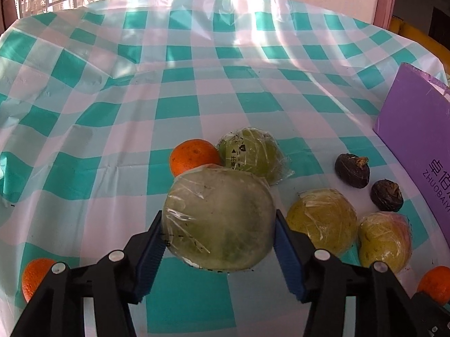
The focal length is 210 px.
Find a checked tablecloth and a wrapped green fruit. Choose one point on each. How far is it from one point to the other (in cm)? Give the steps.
Checked tablecloth: at (186, 91), depth ≈ 30.5 cm
Wrapped green fruit: at (250, 153), depth ≈ 16.8 cm
Gap across the image ≈ 12.6 cm
Depth gap = 30.5 - 16.8 = 13.7 cm
Straight-line distance = √(gap across the image² + depth gap²) = √(12.6² + 13.7²) = 18.6 cm
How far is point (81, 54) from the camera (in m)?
0.278
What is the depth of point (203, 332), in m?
0.101
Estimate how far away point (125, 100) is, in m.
0.285
